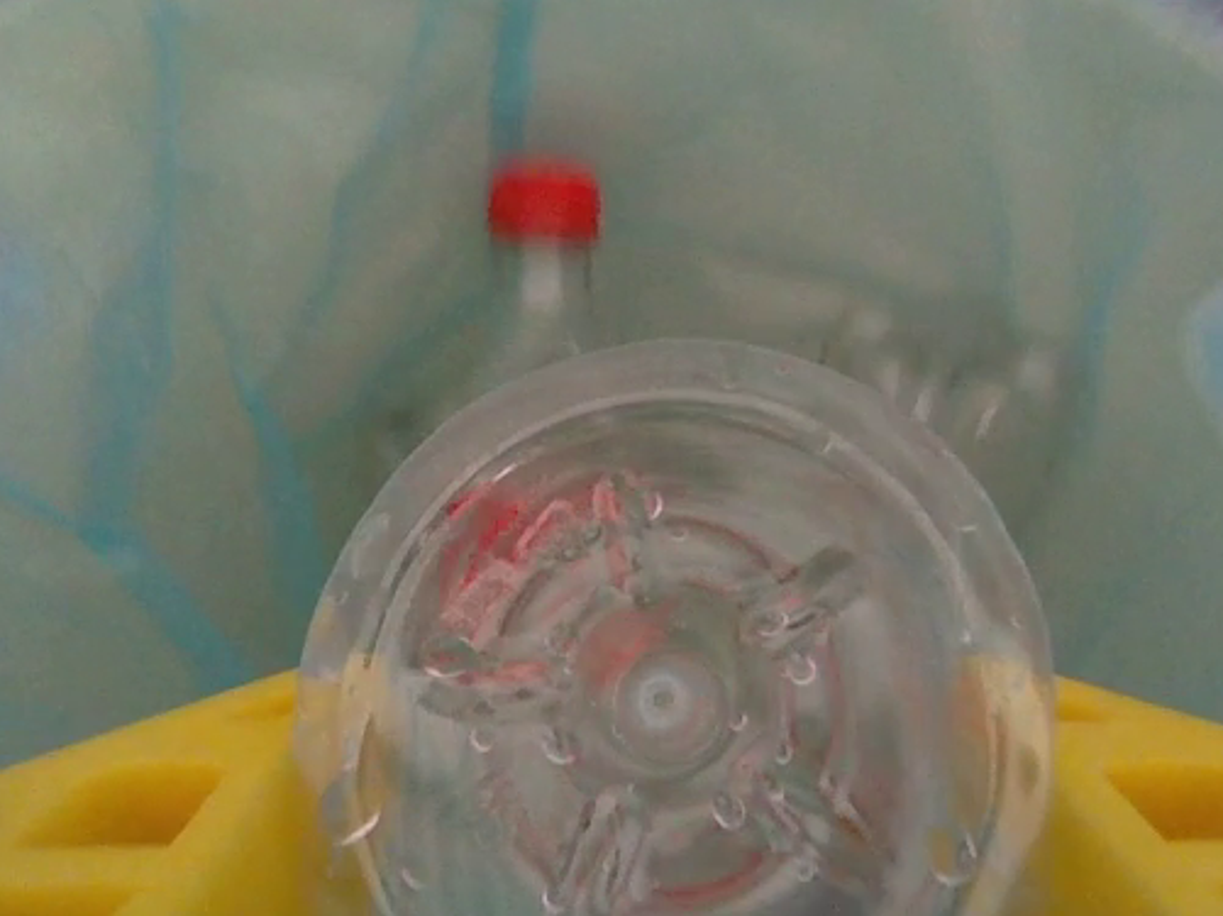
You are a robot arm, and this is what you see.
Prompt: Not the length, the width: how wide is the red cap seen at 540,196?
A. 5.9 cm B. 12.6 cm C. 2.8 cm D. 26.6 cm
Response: C.

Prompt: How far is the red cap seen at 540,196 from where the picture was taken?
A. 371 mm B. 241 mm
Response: B.

